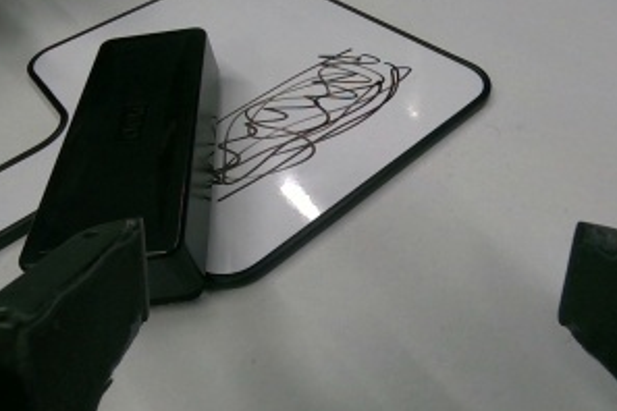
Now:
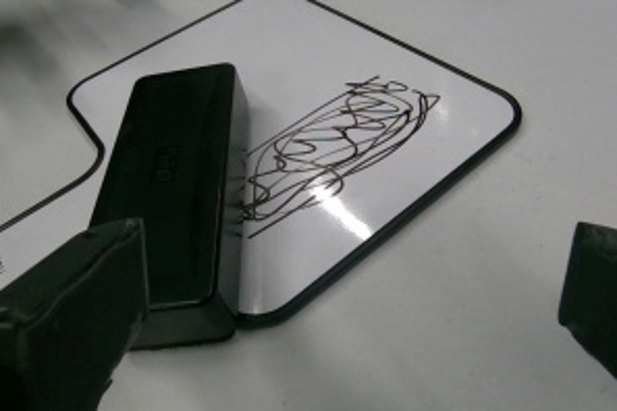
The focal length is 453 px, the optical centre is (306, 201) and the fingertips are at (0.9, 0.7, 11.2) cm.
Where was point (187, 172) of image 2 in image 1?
[153, 131]
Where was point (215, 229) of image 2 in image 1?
[182, 189]
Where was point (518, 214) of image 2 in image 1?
[487, 180]
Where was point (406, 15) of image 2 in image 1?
out of view
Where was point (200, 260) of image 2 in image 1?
[166, 214]
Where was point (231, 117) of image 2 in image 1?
[201, 80]
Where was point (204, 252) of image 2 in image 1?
[171, 205]
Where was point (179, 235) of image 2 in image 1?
[145, 191]
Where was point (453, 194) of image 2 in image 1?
[424, 160]
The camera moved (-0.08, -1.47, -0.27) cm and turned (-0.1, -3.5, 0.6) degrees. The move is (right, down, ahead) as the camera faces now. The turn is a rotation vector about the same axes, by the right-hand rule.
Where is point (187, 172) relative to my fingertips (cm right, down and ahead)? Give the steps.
Same point in image 1: (153, 131)
Lens distortion: small
Without the rotation = (153, 131) rotated by (0.1, 3.5, -0.6) degrees = (182, 133)
Parallax in y = 133 - 172 = -39 px
Pixels from centre = 133 - 201 = -68 px
Depth = (focal length * move down - pixels from centre * move ahead) / parallax = (453 * (-1.47) - (-68) * (-0.27)) / (-39) = (-665.91 - 18.36) / (-39) = -684.27 / (-39) = 17.5 cm
Right of the camera = (x - centre x) * depth / focal length = (187 - 306) * 17.5 / 453 = -4.6 cm
Down from the camera = (y - centre y) * depth / focal length = (172 - 201) * 17.5 / 453 = -1.1 cm
From the fingertips = (right, down, depth) - fingertips = (-4.6, -1.1, 17.5) - (0.9, 0.7, 11.2) = (-5.5, -1.8, 6.3) cm
Between the fingers? no
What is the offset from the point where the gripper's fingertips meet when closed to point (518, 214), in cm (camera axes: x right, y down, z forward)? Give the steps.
Same point in image 1: (487, 180)
Lens distortion: small
Without the rotation = (487, 180) rotated by (0.1, 3.5, -0.6) degrees = (520, 177)
Parallax in y = 177 - 214 = -37 px
Pixels from centre = 177 - 201 = -24 px
Depth = (focal length * move down - pixels from centre * move ahead) / parallax = (453 * (-1.47) - (-24) * (-0.27)) / (-37) = (-665.91 - 6.48) / (-37) = -672.39 / (-37) = 18.2 cm
Right of the camera = (x - centre x) * depth / focal length = (518 - 306) * 18.2 / 453 = 8.5 cm
Down from the camera = (y - centre y) * depth / focal length = (214 - 201) * 18.2 / 453 = 0.5 cm
From the fingertips = (right, down, depth) - fingertips = (8.5, 0.5, 18.2) - (0.9, 0.7, 11.2) = (7.6, -0.2, 7.0) cm
Between the fingers? no
